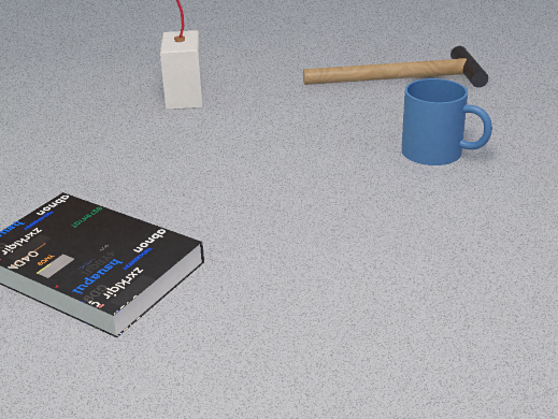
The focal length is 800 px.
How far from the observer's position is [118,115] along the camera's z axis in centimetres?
116.9

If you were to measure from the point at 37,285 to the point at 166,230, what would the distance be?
0.480ft

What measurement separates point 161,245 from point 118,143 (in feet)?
1.007

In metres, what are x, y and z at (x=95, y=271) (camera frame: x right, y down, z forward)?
(-0.184, 0.062, 0.796)

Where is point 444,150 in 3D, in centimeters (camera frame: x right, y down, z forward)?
(20.8, -7.4, 100.8)

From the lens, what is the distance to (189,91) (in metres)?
1.167

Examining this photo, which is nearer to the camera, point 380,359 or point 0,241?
point 380,359

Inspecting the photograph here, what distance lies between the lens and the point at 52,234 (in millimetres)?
853

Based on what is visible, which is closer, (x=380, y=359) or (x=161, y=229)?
(x=380, y=359)

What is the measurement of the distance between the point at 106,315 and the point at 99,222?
15.5 cm

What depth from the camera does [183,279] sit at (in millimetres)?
825

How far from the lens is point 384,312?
2.552ft

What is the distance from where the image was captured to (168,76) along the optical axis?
1.151 meters

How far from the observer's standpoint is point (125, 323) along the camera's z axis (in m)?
0.761

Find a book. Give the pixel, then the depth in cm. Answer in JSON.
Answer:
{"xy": [88, 261], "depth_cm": 81.0}

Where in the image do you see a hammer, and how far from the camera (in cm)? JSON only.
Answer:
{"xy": [402, 70], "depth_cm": 123.9}

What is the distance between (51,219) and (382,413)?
1.401 ft

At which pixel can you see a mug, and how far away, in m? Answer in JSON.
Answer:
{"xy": [438, 121], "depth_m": 0.986}

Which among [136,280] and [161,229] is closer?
[136,280]

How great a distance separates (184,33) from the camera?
3.912 feet
